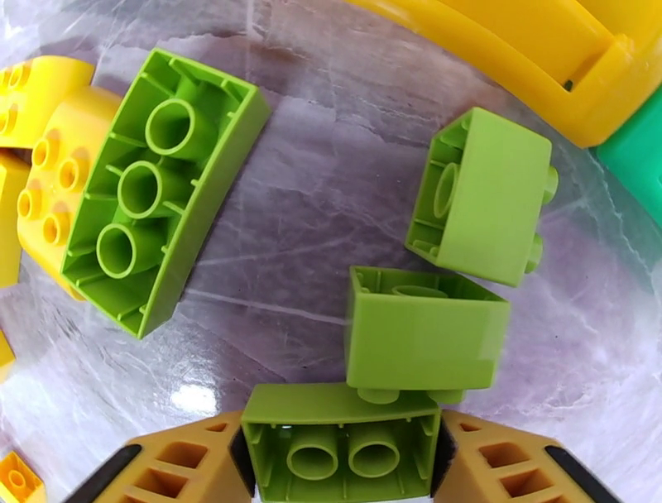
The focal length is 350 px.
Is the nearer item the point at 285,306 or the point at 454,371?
the point at 454,371

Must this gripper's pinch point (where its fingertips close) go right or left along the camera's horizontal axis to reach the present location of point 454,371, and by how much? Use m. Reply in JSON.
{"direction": "right", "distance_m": 0.021}

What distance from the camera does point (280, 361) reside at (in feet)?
0.314

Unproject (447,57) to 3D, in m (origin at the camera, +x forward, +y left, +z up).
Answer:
(0.085, -0.031, 0.057)

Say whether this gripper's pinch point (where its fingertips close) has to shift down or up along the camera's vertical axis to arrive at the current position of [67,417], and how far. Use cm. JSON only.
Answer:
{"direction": "down", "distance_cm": 2.2}

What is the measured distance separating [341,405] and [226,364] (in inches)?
1.56

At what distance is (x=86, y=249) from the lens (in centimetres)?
7.4

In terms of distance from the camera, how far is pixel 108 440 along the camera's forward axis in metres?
0.101

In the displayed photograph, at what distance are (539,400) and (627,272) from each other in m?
0.058

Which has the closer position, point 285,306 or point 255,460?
point 255,460

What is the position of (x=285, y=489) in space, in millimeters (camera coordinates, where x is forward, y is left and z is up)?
(75, 14, -62)

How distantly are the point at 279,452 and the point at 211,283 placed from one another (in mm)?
51

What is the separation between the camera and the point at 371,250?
9.2cm

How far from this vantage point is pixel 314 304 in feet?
0.308

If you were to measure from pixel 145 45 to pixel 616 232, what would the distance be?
6.76 inches

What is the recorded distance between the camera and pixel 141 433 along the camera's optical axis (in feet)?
0.327

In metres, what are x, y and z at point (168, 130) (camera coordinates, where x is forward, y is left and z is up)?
(0.071, 0.040, 0.029)

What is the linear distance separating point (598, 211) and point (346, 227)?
86 mm

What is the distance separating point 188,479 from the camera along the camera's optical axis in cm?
5.2

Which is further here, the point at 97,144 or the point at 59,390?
the point at 59,390

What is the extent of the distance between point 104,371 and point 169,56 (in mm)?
103

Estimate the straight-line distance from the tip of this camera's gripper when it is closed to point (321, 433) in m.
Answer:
0.019

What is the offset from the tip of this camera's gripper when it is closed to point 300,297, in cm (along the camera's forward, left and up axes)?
(0.4, 1.3, 3.7)

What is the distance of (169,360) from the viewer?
0.314 ft

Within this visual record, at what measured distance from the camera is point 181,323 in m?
0.094
